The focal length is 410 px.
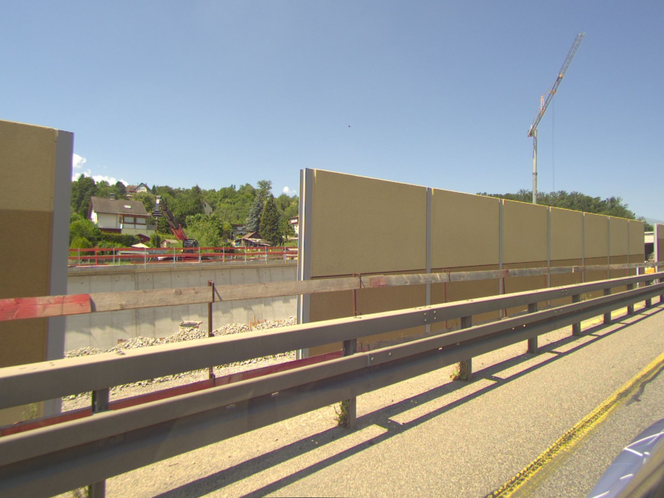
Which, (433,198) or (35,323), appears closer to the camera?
(433,198)

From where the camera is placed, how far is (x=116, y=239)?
216 ft

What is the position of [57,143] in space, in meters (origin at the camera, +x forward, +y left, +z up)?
(6.07, 4.22, 1.56)

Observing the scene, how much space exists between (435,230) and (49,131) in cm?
1054

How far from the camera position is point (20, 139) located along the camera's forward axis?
574 cm

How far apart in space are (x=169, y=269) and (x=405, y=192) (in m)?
21.9

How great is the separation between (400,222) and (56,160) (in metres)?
8.56

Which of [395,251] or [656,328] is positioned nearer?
[656,328]

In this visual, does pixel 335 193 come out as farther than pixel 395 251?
No

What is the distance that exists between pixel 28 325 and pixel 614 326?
27.0 m

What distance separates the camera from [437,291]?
43.5 ft

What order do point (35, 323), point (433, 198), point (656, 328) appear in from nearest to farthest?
point (656, 328) → point (433, 198) → point (35, 323)

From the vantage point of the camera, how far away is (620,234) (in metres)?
28.0

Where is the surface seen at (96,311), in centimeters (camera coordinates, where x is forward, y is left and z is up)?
(2511, 1482, -379)

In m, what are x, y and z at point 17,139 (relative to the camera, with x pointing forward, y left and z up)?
(5.72, 4.58, 1.54)

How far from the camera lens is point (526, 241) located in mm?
17894

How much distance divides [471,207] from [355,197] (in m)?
5.93

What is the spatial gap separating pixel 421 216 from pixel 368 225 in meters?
2.44

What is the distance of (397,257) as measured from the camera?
38.9 feet

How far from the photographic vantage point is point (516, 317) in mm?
8052

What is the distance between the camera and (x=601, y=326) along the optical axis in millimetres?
8429

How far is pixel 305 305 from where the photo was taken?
9.51m

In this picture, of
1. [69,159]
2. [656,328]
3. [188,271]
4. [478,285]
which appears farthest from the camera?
[188,271]
